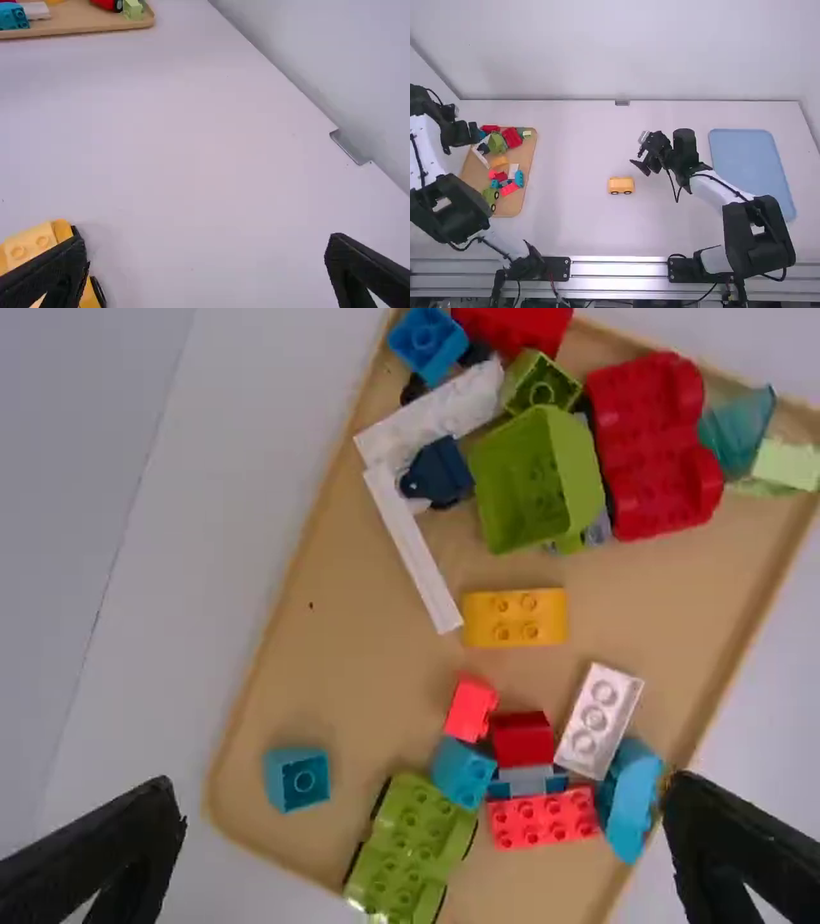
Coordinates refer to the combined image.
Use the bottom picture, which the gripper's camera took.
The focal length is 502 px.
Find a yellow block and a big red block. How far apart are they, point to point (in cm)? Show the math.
Yellow block: at (513, 617), depth ~ 28.6 cm
Big red block: at (653, 443), depth ~ 26.2 cm
Offset in the image plane ~ 11.5 cm
Depth offset = 28.6 - 26.2 = 2.4 cm
Straight-line distance = sqrt(offset in the image plane**2 + depth offset**2) = sqrt(11.5**2 + 2.4**2) = 11.7 cm
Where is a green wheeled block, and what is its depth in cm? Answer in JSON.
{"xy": [412, 845], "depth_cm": 30.2}
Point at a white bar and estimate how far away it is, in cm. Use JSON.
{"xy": [412, 550], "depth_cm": 26.9}
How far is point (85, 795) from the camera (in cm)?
35.8
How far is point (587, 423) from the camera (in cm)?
27.1
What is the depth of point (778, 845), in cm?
6.6
